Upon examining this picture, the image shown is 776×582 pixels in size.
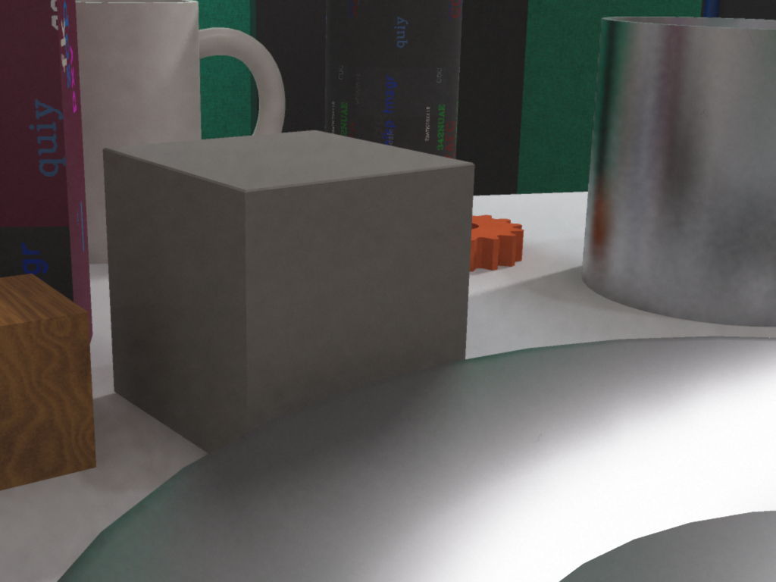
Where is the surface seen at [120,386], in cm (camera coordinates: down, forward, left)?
(2.2, 25.4, 6.2)

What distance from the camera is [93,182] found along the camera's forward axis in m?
0.361

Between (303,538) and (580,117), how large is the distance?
9.618 ft

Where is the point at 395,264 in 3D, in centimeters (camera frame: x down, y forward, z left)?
(-0.6, 22.7, -0.2)

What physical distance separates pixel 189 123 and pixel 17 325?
0.189 metres

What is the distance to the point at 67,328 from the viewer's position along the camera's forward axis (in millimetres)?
208

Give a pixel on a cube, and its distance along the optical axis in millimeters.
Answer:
(279,273), 208 millimeters

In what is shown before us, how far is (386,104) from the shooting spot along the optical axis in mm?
412

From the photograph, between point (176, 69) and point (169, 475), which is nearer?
point (169, 475)

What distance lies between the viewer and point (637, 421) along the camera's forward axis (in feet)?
0.717

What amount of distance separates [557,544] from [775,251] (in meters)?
0.164

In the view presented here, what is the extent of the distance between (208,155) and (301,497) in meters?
0.088

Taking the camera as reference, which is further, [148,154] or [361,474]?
[148,154]

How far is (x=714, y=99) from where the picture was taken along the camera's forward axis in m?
0.306

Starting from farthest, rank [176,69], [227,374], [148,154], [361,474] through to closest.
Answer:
[176,69], [148,154], [227,374], [361,474]

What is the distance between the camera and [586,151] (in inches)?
119.70

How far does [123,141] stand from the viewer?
36.1 cm

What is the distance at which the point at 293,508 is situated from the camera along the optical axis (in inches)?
6.85
